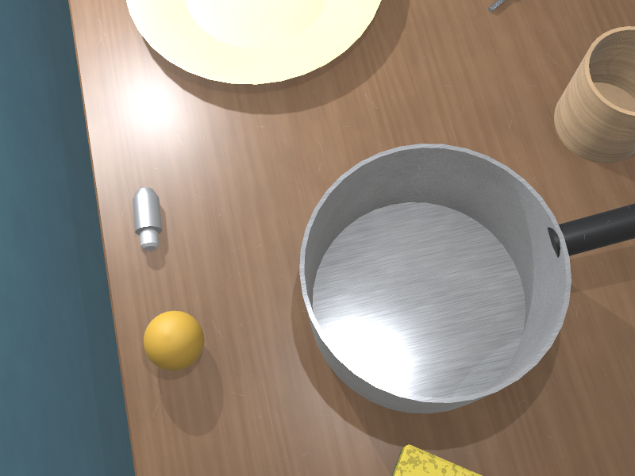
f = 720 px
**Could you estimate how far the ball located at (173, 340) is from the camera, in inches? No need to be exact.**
19

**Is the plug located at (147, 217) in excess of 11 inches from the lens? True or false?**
True

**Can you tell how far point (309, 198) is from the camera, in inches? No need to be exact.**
22

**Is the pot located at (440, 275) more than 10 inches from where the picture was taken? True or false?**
True

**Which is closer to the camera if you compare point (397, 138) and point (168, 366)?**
point (168, 366)

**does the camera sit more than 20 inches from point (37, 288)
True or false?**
True

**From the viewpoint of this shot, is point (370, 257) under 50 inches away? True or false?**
True

